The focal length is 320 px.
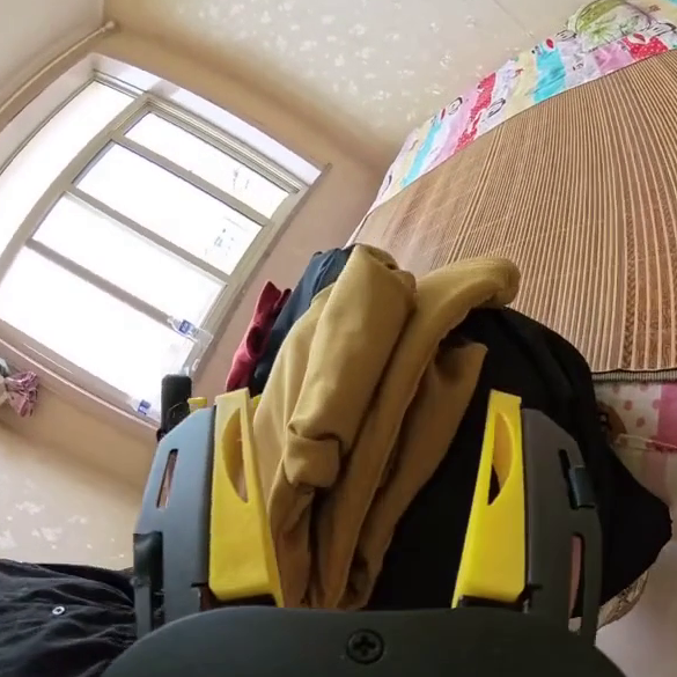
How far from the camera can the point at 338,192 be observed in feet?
6.74

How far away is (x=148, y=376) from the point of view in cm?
169.7

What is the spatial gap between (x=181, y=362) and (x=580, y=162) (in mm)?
1939

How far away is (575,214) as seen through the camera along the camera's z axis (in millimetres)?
403

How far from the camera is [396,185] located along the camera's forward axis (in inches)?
56.01

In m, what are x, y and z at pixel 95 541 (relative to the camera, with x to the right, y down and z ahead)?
(-0.863, 0.640, 0.788)

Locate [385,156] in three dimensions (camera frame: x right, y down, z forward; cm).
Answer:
(30.4, -127.4, 209.0)

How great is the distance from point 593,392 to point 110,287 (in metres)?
2.21

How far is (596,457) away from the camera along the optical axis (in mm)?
212

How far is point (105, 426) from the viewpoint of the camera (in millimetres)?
1398

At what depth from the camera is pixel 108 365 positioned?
1.63m

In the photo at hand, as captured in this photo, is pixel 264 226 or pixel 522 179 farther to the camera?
pixel 264 226

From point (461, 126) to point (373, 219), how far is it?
557 mm

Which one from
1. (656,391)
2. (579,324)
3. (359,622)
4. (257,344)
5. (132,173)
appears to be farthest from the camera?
(132,173)

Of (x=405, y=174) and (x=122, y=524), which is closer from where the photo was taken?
(x=122, y=524)

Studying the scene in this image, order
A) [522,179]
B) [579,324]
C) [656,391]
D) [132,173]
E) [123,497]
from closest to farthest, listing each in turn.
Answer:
[656,391]
[579,324]
[522,179]
[123,497]
[132,173]

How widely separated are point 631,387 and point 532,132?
2.408 ft

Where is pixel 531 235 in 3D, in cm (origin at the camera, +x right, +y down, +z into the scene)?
(31.0, -18.1, 46.7)

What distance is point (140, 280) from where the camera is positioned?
1.79 metres

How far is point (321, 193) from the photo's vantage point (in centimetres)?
201.8

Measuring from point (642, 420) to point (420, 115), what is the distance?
2060 millimetres

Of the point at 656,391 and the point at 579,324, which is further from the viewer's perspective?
the point at 579,324

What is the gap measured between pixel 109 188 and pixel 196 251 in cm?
80.8
